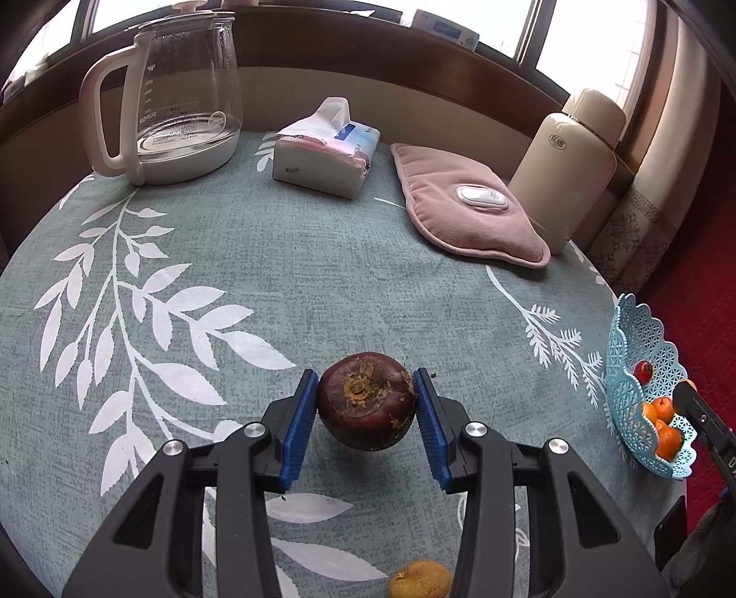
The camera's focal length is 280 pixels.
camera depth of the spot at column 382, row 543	9.7cm
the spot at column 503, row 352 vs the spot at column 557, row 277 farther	the spot at column 557, row 277
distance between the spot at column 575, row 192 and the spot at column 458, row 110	27.9cm
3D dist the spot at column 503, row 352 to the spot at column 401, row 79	45.1cm
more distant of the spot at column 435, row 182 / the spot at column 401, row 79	the spot at column 401, row 79
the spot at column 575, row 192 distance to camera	26.9cm
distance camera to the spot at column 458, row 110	41.7cm
